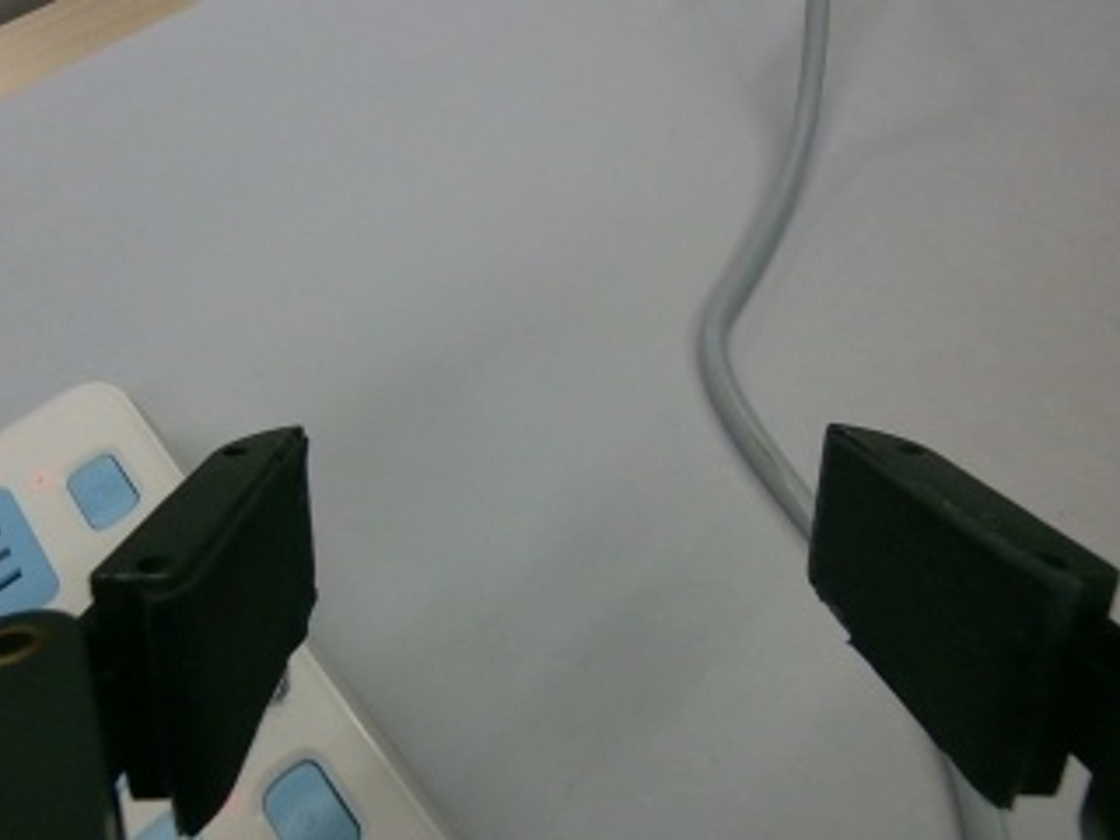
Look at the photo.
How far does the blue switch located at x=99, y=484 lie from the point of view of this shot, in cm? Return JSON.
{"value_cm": 16.6}
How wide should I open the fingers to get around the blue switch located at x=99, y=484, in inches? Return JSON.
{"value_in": 0.4}
